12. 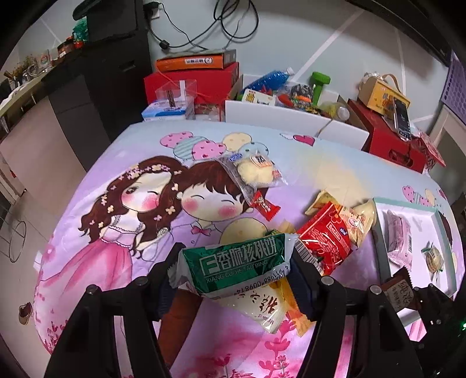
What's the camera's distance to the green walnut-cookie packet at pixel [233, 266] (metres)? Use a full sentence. The distance from the camera to the green walnut-cookie packet at pixel [233, 266] comes out to 0.086 m.
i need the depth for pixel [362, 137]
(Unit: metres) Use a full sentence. The estimated depth of pixel [362, 137] from the camera is 0.384 m.
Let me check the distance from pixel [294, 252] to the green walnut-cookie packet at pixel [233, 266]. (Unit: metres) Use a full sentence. The distance separating pixel [294, 252] and the green walnut-cookie packet at pixel [233, 266] is roughly 0.037 m.
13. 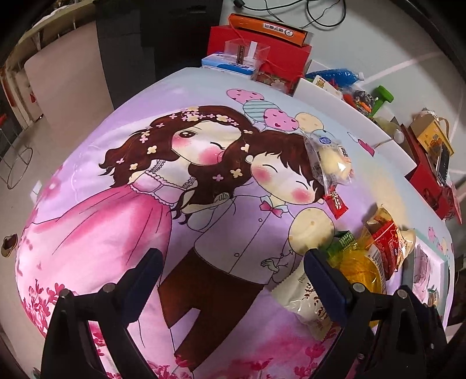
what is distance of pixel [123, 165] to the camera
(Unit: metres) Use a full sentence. The depth of pixel [123, 165] is 0.191 m.
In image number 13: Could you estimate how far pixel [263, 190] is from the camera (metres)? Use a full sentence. The z-distance from the camera to pixel [263, 190] is 0.205 m.
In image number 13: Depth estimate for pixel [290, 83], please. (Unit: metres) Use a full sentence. Pixel [290, 83] has a depth from the camera of 0.435 m.
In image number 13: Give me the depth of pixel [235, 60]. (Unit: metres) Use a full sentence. Pixel [235, 60] has a depth from the camera of 0.370 m.
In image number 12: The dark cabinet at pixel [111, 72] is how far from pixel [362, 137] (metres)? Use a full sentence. The real-world distance between pixel [362, 137] and the dark cabinet at pixel [111, 72] is approximately 0.771 m.
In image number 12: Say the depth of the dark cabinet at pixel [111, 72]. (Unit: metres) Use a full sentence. The camera sees the dark cabinet at pixel [111, 72] at a depth of 0.348 m.
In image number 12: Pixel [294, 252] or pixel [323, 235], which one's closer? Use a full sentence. In the depth comparison of pixel [323, 235] and pixel [294, 252], the closer one is pixel [294, 252].
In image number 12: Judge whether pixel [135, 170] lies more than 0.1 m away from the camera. Yes.
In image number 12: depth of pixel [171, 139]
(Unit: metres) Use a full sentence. Pixel [171, 139] sits 0.356 m from the camera.
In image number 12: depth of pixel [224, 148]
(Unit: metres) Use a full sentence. The picture puts pixel [224, 148] at a depth of 0.345 m.
